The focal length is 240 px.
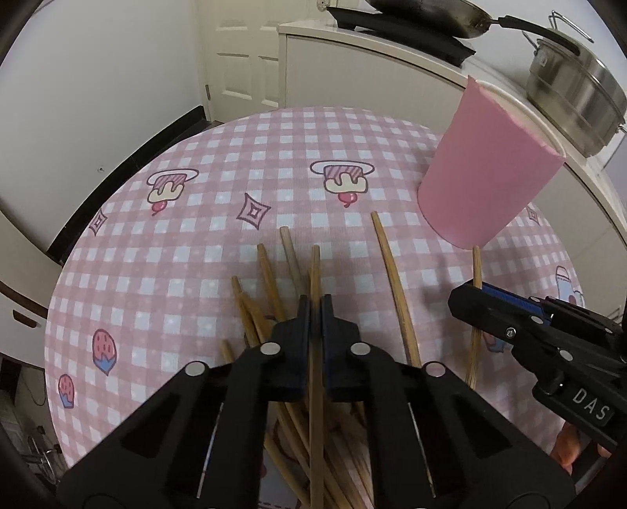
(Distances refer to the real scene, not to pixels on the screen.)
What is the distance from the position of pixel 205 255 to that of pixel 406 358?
14.0 cm

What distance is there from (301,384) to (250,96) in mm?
1369

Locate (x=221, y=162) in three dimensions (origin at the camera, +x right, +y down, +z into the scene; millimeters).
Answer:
(-82, -69, 193)

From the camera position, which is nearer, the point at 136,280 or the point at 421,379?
the point at 421,379

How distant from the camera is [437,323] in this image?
134mm

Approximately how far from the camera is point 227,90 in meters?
1.132

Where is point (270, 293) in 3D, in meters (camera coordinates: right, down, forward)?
(-0.026, 0.030, 0.136)

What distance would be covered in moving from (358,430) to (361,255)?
0.109 metres

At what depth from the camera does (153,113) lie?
1031mm

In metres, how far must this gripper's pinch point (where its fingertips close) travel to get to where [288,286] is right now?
0.021

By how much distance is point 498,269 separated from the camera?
15.8 cm

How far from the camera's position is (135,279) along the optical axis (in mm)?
132

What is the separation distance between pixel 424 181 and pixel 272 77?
1.101 meters

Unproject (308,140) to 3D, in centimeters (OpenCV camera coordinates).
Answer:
(-0.7, -9.4, 21.4)

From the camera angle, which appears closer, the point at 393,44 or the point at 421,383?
the point at 421,383

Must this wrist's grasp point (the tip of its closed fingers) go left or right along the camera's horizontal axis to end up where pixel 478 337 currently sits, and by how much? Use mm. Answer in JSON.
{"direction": "right", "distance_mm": 88}

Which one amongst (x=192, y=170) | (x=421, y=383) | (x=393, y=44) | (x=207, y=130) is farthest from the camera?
(x=393, y=44)

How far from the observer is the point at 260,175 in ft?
0.612

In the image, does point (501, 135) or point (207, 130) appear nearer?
point (501, 135)

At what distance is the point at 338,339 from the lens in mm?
85

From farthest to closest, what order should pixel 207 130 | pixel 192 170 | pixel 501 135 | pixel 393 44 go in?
pixel 393 44 → pixel 207 130 → pixel 192 170 → pixel 501 135

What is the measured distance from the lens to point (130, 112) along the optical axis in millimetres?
888

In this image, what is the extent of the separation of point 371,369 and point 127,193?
0.232 m

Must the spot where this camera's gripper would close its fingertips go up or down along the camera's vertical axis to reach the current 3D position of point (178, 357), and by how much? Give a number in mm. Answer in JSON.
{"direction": "down", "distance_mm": 32}

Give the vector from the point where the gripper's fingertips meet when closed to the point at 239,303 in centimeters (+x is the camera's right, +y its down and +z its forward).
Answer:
(-4.4, 0.1, 0.1)

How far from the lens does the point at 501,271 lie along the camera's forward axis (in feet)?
0.515

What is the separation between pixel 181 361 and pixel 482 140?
213 millimetres
